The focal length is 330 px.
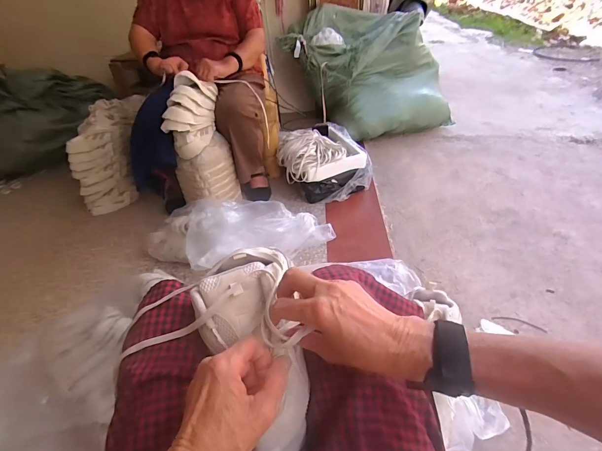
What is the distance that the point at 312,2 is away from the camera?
1667mm

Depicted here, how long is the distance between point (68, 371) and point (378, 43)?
1602 millimetres

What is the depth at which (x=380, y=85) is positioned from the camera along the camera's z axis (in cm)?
155.3

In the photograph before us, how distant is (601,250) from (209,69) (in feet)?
4.798

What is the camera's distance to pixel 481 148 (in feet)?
5.536

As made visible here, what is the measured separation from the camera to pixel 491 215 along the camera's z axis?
4.152 feet

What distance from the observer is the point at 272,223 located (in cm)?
99.7

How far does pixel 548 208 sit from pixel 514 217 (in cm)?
16.7

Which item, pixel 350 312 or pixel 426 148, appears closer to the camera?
pixel 350 312

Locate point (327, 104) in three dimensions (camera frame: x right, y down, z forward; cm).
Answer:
(12.9, -59.0, 161.9)

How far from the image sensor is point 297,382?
369 millimetres

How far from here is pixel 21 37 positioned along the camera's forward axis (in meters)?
2.040

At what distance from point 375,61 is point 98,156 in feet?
4.033

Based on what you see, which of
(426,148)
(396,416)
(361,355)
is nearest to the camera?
(361,355)

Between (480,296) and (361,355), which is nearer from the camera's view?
(361,355)

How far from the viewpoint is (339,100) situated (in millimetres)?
1566

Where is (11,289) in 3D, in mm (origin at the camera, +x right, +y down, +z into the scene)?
(-954, 210, 1096)

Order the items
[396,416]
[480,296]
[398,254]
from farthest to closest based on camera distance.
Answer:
[398,254] > [480,296] > [396,416]

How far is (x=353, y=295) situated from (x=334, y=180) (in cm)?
98.8

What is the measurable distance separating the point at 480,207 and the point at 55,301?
1554mm

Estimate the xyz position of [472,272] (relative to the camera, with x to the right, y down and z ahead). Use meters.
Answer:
(0.539, 0.146, 1.045)

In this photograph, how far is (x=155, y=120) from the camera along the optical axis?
1130 mm
